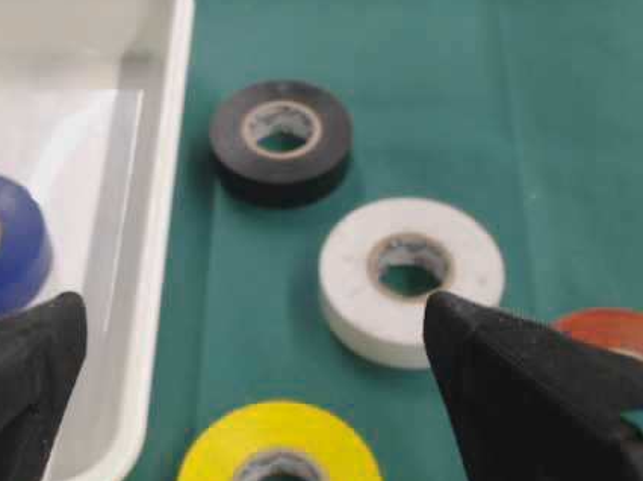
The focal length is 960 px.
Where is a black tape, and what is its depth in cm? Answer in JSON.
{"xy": [262, 176], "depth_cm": 43.4}
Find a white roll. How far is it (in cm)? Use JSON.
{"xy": [403, 230], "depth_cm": 41.2}
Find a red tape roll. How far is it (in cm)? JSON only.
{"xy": [636, 335], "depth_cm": 37.4}
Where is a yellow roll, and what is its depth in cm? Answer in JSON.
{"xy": [268, 437], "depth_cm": 35.7}
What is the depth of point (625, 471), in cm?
9.5
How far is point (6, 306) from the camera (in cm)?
40.2
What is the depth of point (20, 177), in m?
0.461
